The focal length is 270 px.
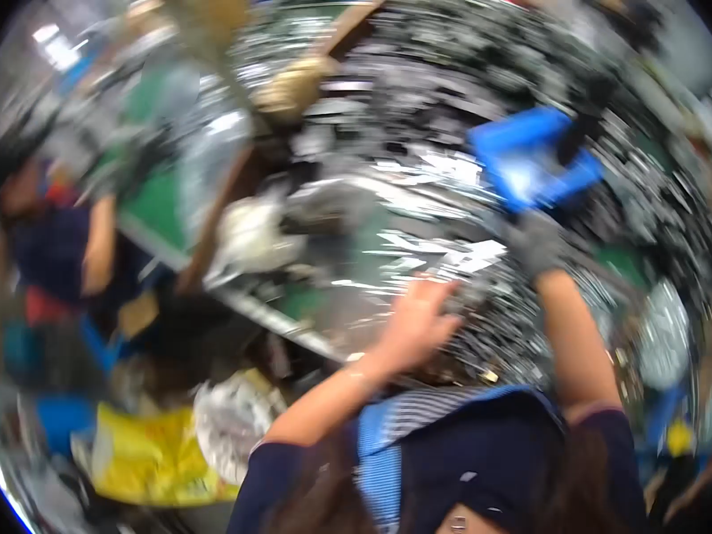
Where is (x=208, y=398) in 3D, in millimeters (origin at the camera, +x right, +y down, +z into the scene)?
(-431, 381, 644)

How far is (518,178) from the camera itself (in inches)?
13.31

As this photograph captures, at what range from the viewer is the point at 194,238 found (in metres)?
0.39

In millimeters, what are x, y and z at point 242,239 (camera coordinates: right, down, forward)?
(-163, -39, 368)

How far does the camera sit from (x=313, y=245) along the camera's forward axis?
1.683 feet

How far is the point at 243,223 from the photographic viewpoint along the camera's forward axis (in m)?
0.37

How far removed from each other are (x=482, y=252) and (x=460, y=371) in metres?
0.18

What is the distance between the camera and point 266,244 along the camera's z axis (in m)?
0.38

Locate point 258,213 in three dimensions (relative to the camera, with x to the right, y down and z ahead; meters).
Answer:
(-0.142, -0.078, 0.375)

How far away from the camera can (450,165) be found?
41.4 centimetres

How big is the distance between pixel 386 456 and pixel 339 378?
0.451ft

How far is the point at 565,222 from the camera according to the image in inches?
14.02

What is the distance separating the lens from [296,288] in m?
0.43

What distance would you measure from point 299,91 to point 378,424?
469 millimetres

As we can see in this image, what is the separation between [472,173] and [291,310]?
0.37 meters

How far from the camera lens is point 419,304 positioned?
12.28 inches
